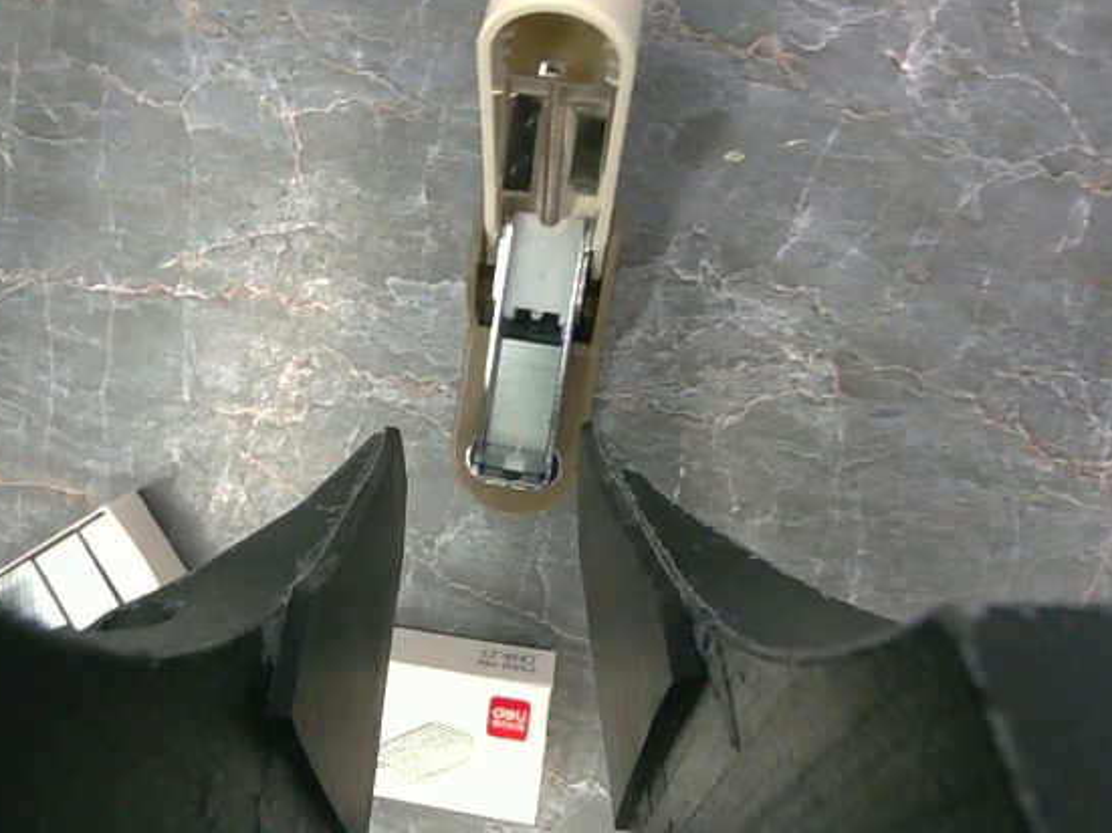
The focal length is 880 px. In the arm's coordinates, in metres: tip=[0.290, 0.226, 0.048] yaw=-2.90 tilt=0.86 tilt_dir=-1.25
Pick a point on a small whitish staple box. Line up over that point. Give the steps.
Small whitish staple box: at (469, 686)
Going straight down, the gripper lands at: (500, 434)
Offset right in the image ≈ -0.007 m
Offset up in the image ≈ -0.053 m
Image right, in the arm's axes = (cos(yaw), sin(yaw)) = (cos(-2.90), sin(-2.90)) = (-0.971, -0.239)
Image up, in the arm's axes = (-sin(yaw), cos(yaw)) = (0.239, -0.971)
Move = offset right × image right + offset up × image up = -0.007 × (-0.971, -0.239) + (-0.053) × (0.239, -0.971) = (-0.006, 0.053) m
Goal = tip + move = (0.290, 0.226) + (-0.006, 0.053) = (0.284, 0.279) m
Distance to move = √((-0.006)² + 0.053²) = 0.053 m
Lined up already (within 0.02 m)? 0.053 ≥ 0.02, so no
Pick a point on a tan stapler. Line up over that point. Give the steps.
Tan stapler: at (558, 35)
Going straight down, the gripper lands at: (500, 434)
Offset right in the image ≈ 0.012 m
Offset up in the image ≈ 0.061 m
Image right, in the arm's axes = (cos(yaw), sin(yaw)) = (cos(-2.90), sin(-2.90)) = (-0.971, -0.239)
Image up, in the arm's axes = (-sin(yaw), cos(yaw)) = (0.239, -0.971)
Move = offset right × image right + offset up × image up = 0.012 × (-0.971, -0.239) + 0.061 × (0.239, -0.971) = (0.003, -0.062) m
Goal = tip + move = (0.290, 0.226) + (0.003, -0.062) = (0.293, 0.164) m
Distance to move = √(0.003² + (-0.062)²) = 0.062 m
Lined up already (within 0.02 m)? 0.062 ≥ 0.02, so no
